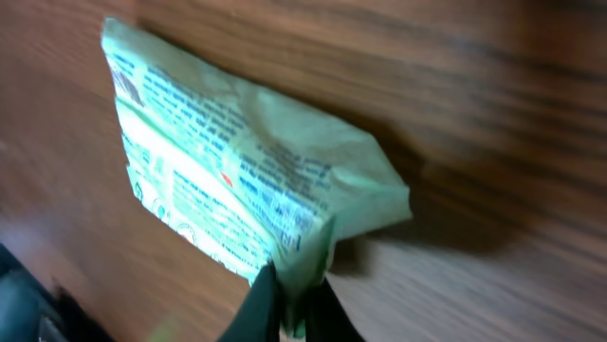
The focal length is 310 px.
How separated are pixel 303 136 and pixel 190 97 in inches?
1.60

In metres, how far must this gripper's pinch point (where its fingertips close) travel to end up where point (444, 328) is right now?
0.051

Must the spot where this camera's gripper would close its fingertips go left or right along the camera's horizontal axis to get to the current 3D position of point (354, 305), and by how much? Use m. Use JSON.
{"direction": "right", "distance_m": 0.021}

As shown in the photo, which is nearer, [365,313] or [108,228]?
[365,313]

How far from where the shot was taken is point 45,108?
0.210 meters

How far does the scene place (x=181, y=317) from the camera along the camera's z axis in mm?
214

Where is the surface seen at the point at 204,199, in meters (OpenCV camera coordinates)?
(-0.033, 0.010, 0.106)

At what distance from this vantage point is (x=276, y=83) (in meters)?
0.101

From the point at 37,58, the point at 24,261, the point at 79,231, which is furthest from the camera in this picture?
the point at 24,261

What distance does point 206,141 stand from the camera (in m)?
0.095

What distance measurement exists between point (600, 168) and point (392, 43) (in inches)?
2.11

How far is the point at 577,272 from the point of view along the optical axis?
0.075 metres

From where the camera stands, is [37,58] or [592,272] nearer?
[592,272]

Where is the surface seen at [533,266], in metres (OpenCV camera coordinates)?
(0.061, 0.025, 0.079)

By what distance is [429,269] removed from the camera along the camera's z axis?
0.096 metres

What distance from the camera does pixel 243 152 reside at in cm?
8.7

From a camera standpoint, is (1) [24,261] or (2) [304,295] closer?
(2) [304,295]

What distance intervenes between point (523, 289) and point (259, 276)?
0.072m

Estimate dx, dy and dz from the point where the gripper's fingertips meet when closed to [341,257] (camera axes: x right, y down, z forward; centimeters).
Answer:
(1.5, -0.2, 1.9)

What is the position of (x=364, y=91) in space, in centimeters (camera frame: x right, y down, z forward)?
(1.8, -2.2, 8.7)

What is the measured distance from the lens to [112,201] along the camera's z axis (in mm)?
205

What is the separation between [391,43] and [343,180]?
0.037 meters

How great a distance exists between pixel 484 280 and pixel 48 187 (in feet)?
1.073

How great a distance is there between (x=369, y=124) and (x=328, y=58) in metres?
0.022

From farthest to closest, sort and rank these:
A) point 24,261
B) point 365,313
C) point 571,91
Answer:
point 24,261 > point 365,313 > point 571,91

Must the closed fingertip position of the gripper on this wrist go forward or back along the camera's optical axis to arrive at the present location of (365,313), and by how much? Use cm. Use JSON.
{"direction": "forward", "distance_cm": 2.3}

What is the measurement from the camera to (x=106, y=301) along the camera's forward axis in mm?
297
